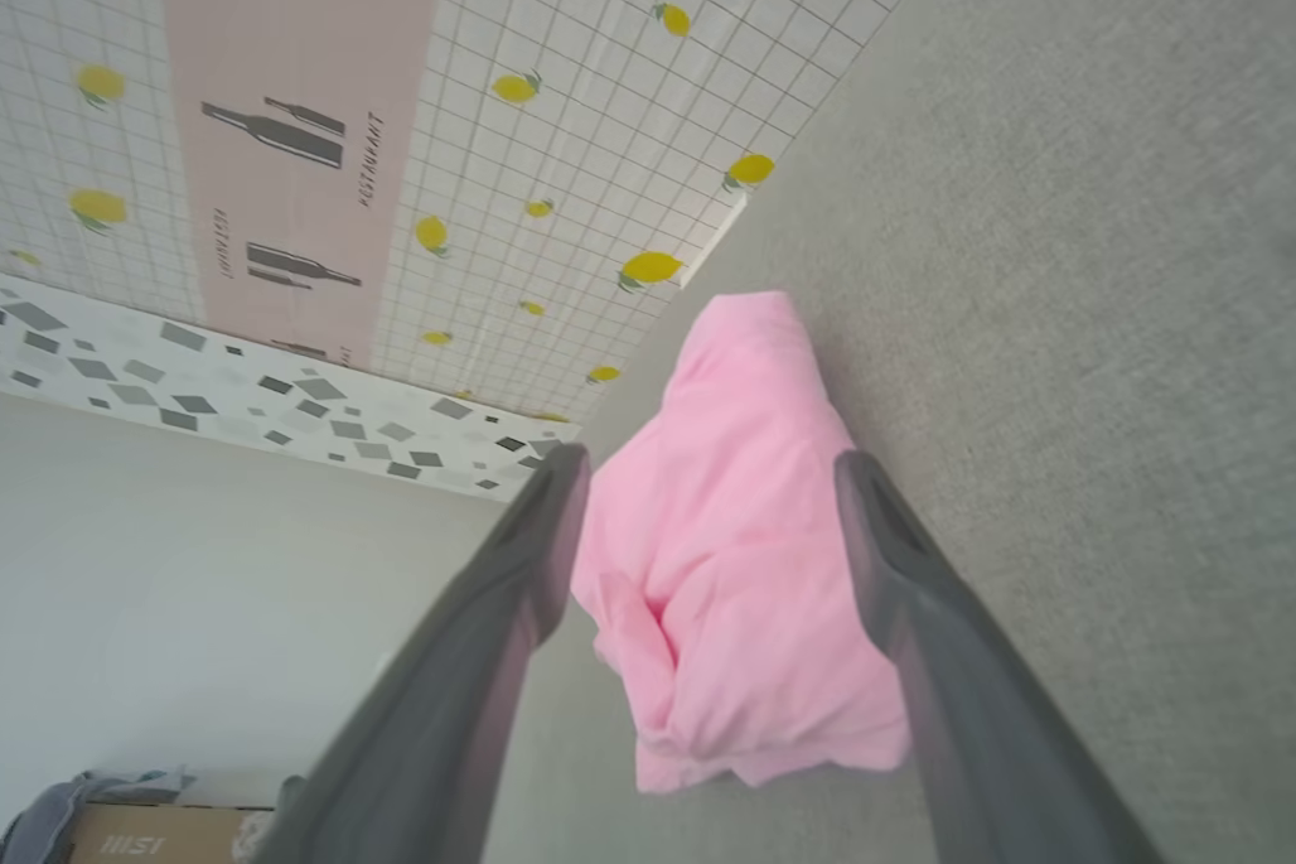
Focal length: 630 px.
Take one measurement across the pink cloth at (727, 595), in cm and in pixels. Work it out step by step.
Real size ≈ 14.6 cm
Endpoints: (680, 357), (764, 781)
Size in the image = √((764 - 680)² + (781 - 357)²) = 432 px
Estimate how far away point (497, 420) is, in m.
1.53
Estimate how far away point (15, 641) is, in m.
1.35
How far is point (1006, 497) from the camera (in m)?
0.17
